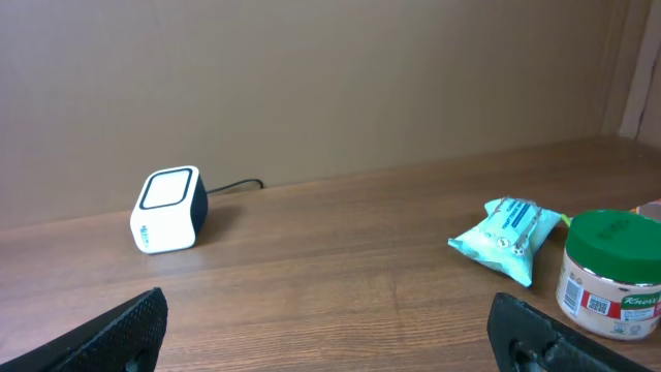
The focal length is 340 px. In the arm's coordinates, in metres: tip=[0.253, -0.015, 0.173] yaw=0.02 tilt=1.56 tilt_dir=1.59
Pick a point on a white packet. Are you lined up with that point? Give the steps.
White packet: pixel (501, 243)
Spot straight below the gripper: below the image
Offset right in the image ~ 0.153 m
Offset up in the image ~ 0.209 m
Image right, in the arm's axes = (cos(yaw), sin(yaw)) = (cos(0.02), sin(0.02)) = (1.000, 0.020)
Image up, in the arm's axes = (-sin(yaw), cos(yaw)) = (-0.020, 1.000)
Move = offset right * image right + offset up * image up = 0.153 * (1.000, 0.020) + 0.209 * (-0.020, 1.000) = (0.149, 0.212) m
Goal = tip + move = (0.253, -0.015) + (0.149, 0.212) = (0.402, 0.197) m
Length of the move = sqrt(0.149**2 + 0.212**2) = 0.259 m
Lined up (within 0.02 m)? 0.259 >= 0.02, so no
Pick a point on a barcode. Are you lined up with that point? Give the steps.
Barcode: pixel (572, 289)
Spot straight below the gripper: below the image
Offset right in the image ~ 0.181 m
Offset up in the image ~ 0.141 m
Image right, in the arm's axes = (cos(yaw), sin(yaw)) = (cos(0.02), sin(0.02)) = (1.000, 0.020)
Image up, in the arm's axes = (-sin(yaw), cos(yaw)) = (-0.020, 1.000)
Move = offset right * image right + offset up * image up = 0.181 * (1.000, 0.020) + 0.141 * (-0.020, 1.000) = (0.178, 0.145) m
Goal = tip + move = (0.253, -0.015) + (0.178, 0.145) = (0.431, 0.130) m
Length of the move = sqrt(0.178**2 + 0.145**2) = 0.230 m
Lined up (within 0.02 m)? 0.230 >= 0.02, so no
